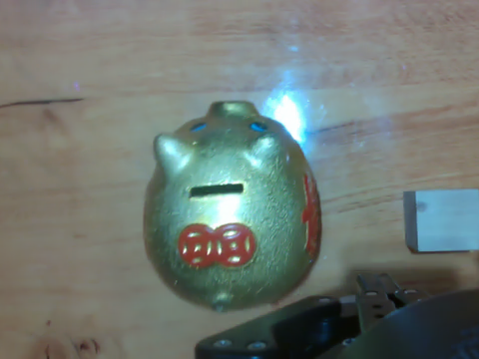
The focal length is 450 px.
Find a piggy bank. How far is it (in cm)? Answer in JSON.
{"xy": [233, 215], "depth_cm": 29.5}
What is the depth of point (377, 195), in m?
0.41
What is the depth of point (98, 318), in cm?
42.0
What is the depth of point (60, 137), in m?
0.42
